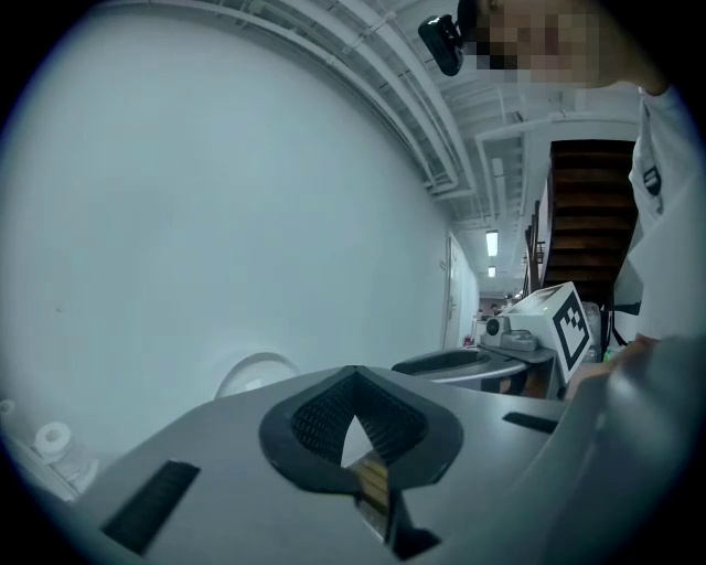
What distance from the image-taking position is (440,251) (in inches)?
73.70

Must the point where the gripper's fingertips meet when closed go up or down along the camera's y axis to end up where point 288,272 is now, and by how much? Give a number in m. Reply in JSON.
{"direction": "up", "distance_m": 0.094}

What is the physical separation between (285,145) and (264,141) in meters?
0.093

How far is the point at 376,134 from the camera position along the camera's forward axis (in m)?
1.024

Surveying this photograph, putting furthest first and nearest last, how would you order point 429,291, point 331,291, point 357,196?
1. point 429,291
2. point 357,196
3. point 331,291

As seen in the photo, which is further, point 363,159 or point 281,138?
point 363,159

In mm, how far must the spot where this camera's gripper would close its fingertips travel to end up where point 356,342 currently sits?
758

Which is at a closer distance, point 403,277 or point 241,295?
point 241,295

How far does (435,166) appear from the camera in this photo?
4.835ft

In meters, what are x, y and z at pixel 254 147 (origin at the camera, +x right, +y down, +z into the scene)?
(-0.377, -0.513, 0.468)

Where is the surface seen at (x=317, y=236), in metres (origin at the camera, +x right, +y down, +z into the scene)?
(-0.156, -0.195, 0.674)

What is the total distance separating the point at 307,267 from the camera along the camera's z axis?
25.12 inches

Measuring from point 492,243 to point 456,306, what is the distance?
1481mm

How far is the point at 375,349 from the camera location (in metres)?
0.938

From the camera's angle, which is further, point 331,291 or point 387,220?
point 387,220

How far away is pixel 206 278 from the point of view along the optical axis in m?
0.393

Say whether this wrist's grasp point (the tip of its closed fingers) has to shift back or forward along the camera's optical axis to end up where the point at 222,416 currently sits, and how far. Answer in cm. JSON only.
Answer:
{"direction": "back", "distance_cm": 6.0}

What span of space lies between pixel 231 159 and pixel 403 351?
4.760 ft

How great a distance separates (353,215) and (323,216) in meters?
0.194

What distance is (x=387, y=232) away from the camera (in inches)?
41.31

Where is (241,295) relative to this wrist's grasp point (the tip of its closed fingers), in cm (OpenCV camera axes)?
(-36.4, -1.5, 35.4)

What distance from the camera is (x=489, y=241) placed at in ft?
8.167

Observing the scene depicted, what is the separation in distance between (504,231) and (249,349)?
3.758 m

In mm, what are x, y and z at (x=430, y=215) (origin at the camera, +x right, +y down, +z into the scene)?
(846, -749, 1680)

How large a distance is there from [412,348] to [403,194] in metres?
1.263

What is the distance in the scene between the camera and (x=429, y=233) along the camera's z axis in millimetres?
1618

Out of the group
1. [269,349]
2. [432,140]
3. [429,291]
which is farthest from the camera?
[429,291]
